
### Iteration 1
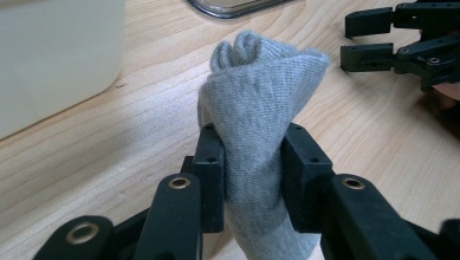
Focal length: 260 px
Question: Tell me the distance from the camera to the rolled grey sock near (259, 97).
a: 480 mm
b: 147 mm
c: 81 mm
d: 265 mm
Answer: c: 81 mm

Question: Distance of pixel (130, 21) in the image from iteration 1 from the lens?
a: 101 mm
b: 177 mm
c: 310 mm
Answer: b: 177 mm

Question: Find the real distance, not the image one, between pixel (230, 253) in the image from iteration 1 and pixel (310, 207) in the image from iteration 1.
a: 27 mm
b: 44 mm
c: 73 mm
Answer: c: 73 mm


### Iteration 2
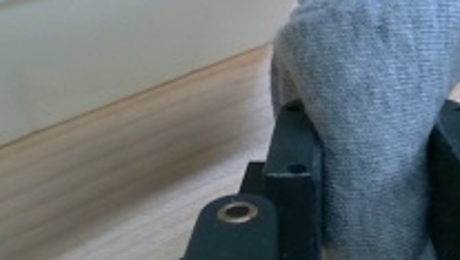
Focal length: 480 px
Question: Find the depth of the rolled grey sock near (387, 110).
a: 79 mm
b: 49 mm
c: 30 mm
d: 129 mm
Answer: a: 79 mm

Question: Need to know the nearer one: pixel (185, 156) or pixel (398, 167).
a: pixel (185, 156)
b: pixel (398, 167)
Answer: b: pixel (398, 167)

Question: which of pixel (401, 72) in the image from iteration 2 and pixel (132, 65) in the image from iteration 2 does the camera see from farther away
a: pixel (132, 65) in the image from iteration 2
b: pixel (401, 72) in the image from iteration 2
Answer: a: pixel (132, 65) in the image from iteration 2

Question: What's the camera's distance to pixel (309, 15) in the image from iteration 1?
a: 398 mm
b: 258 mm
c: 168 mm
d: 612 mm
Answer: b: 258 mm

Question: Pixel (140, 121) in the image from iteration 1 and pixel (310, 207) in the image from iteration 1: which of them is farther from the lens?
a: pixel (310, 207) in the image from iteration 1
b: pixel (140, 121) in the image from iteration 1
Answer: b: pixel (140, 121) in the image from iteration 1

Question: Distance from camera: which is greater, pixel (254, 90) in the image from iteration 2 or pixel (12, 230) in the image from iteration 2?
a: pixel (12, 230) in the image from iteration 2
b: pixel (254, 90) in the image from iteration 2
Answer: b: pixel (254, 90) in the image from iteration 2

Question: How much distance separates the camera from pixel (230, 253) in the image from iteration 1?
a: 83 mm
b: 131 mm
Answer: b: 131 mm

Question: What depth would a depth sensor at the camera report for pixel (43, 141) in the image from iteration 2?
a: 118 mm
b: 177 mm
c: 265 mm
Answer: b: 177 mm

